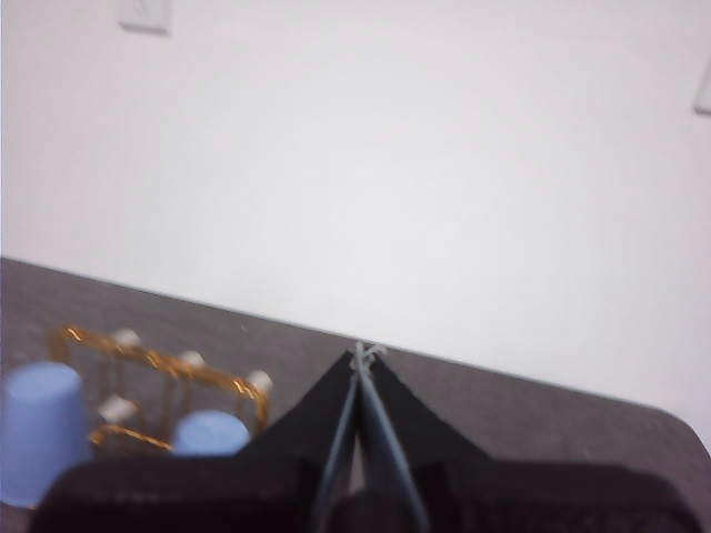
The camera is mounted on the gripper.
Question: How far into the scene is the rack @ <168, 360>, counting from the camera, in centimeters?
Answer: 47.5

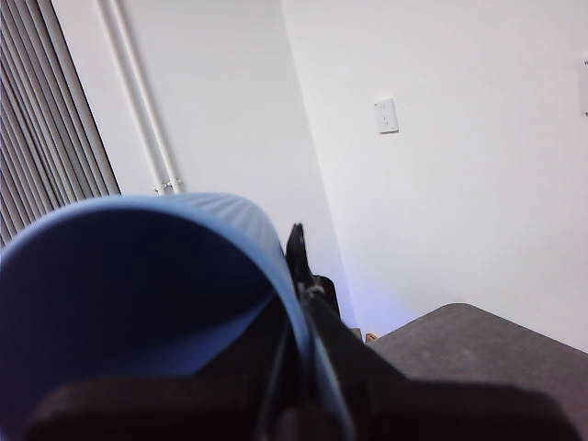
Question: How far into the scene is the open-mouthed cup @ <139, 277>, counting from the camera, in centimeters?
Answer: 16.7

